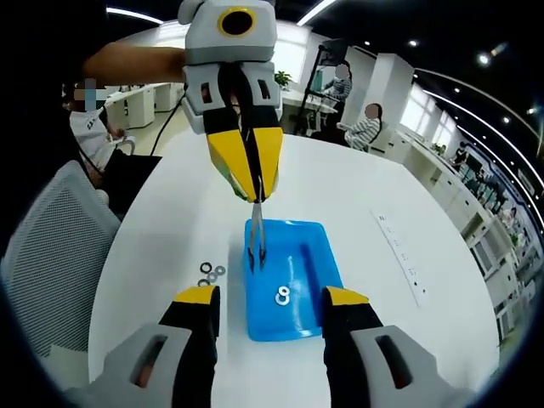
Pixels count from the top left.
The container at (293, 256) sits 11.2 inches from the camera.
Of the spot at pixel (161, 123) and the table washers at (210, 274), the one in front from the camera's view is the table washers at (210, 274).
In camera coordinates, the spot at pixel (153, 110) has a depth of 96.9 inches.
In this photo, of the spot at pixel (296, 257) and the spot at pixel (207, 328), the more distant one is the spot at pixel (296, 257).
